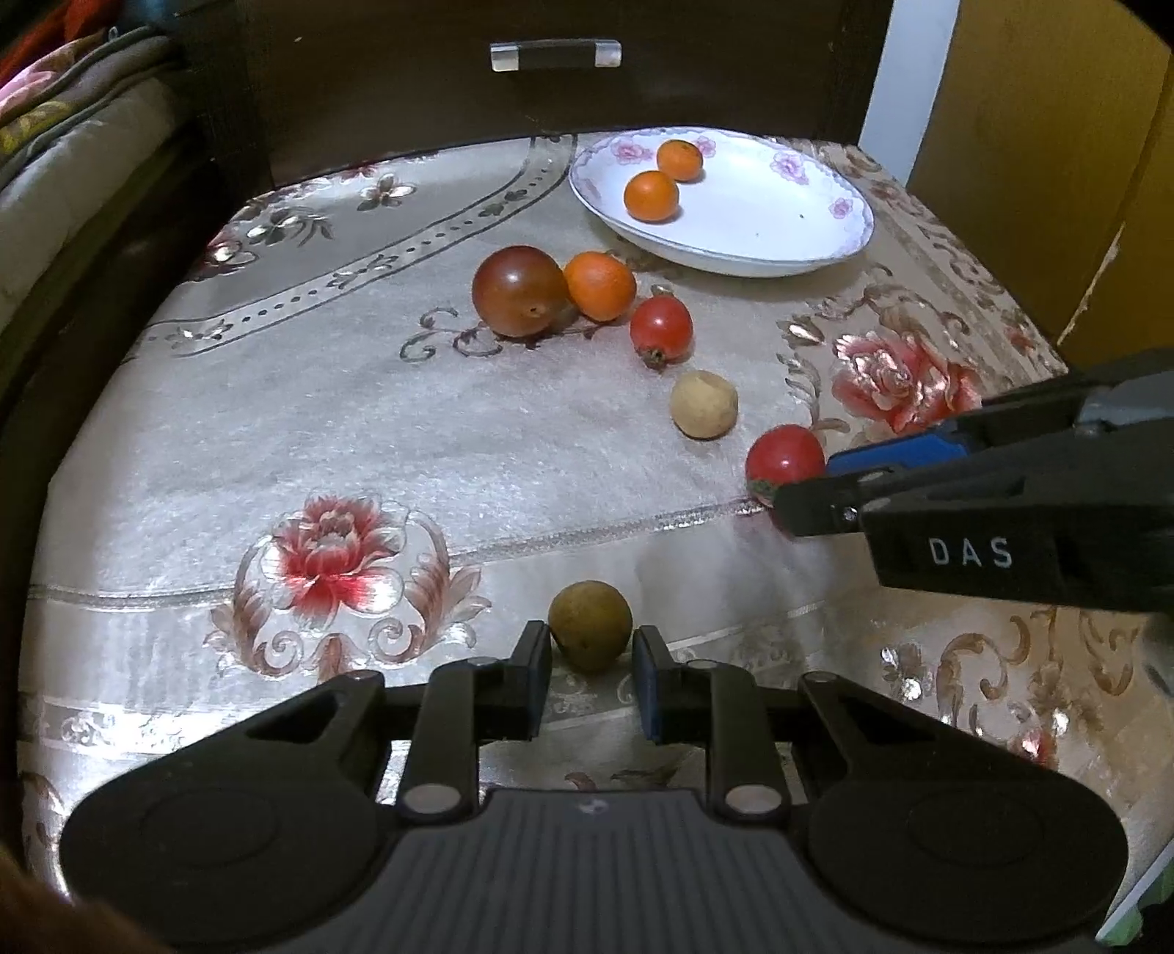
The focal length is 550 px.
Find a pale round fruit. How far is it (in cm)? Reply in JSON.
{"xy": [703, 402], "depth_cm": 20.0}
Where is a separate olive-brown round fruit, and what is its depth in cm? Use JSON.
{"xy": [588, 617], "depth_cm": 14.5}
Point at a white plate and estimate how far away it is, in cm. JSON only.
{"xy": [764, 210], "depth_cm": 30.0}
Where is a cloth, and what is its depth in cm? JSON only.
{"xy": [323, 379], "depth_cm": 22.5}
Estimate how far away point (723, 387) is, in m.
0.202
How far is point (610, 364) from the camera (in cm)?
23.5
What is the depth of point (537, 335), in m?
0.244
